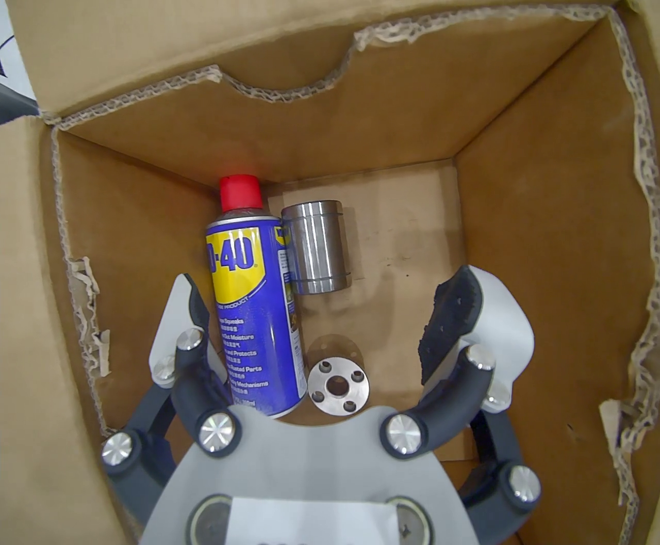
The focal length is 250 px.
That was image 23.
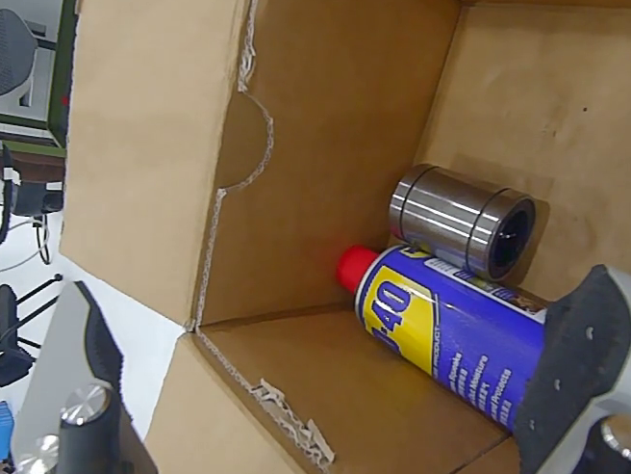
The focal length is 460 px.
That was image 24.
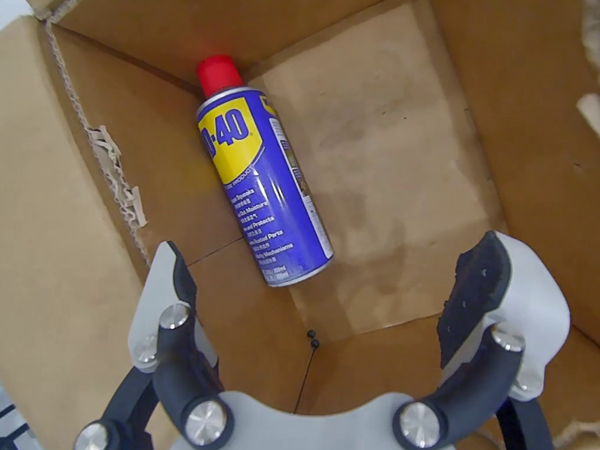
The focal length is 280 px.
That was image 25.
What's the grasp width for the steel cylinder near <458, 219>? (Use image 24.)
Approximately 0.048 m.
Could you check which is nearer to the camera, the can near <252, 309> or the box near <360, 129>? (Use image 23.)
The box is the nearer one.
